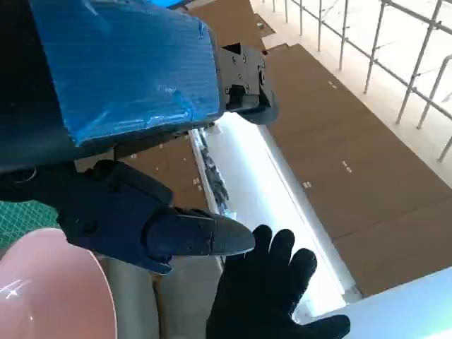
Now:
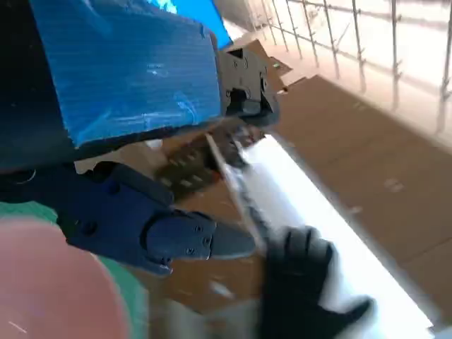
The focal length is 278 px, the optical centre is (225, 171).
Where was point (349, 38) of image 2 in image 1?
[338, 11]
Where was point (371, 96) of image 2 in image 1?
[347, 75]
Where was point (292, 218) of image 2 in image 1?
[249, 184]
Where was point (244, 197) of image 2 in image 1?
[205, 156]
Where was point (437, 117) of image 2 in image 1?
[399, 109]
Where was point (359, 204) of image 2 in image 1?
[311, 180]
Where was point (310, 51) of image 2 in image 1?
[297, 16]
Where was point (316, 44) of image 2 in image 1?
[304, 10]
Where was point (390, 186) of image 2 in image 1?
[344, 167]
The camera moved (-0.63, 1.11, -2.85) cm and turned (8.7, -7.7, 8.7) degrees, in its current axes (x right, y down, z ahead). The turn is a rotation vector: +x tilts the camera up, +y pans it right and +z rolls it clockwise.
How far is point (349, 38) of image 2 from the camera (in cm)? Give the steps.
Same point in image 1: (338, 11)
Lens distortion: small
Without the rotation = (338, 11) rotated by (-8.7, 7.7, -8.7) degrees = (351, 38)
Parallax in x = 351 - 349 = 2 px, too small to triangulate
Depth by eye: about 343.1 cm
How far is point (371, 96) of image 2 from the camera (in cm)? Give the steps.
Same point in image 1: (347, 75)
Lens distortion: small
Without the rotation = (347, 75) rotated by (-8.7, 7.7, -8.7) degrees = (374, 95)
Parallax in x = 374 - 371 = 3 px, too small to triangulate
Depth by eye: about 302.7 cm
